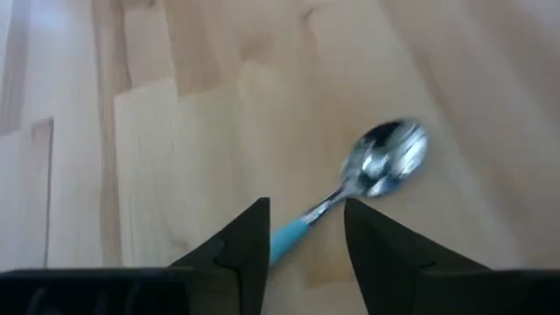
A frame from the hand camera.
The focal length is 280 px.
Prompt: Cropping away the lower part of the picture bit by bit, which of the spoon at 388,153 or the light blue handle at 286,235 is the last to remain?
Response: The spoon

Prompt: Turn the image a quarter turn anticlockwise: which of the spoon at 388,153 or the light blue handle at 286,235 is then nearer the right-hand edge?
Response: The light blue handle

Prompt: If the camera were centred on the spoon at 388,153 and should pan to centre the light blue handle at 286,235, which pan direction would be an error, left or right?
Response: Right

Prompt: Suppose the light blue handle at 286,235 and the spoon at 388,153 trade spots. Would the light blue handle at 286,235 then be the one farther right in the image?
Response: Yes

